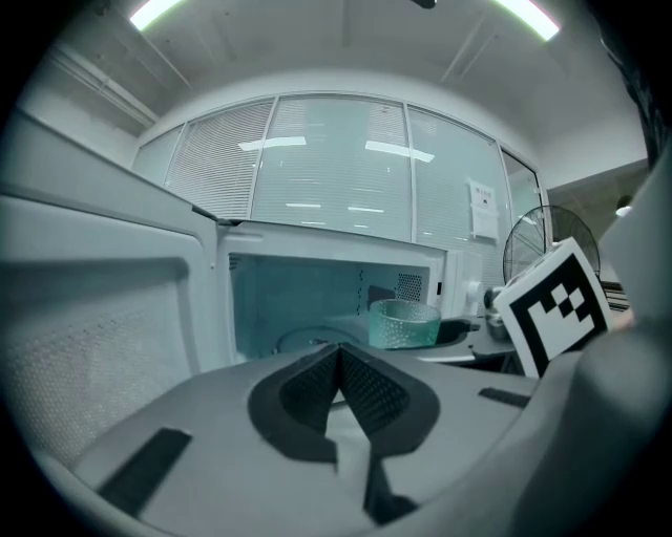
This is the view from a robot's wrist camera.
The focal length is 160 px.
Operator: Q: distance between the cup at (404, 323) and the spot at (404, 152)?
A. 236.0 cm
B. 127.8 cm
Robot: B. 127.8 cm
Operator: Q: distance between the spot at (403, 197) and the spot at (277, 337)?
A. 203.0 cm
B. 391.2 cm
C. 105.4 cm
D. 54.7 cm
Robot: C. 105.4 cm
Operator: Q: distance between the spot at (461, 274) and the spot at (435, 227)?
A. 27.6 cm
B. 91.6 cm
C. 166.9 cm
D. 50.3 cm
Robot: B. 91.6 cm
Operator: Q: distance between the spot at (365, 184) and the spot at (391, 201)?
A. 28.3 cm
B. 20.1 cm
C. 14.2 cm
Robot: B. 20.1 cm
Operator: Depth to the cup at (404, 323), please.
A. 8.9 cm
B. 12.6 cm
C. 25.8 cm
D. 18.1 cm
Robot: B. 12.6 cm
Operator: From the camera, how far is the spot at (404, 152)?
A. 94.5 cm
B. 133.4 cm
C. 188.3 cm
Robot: A. 94.5 cm
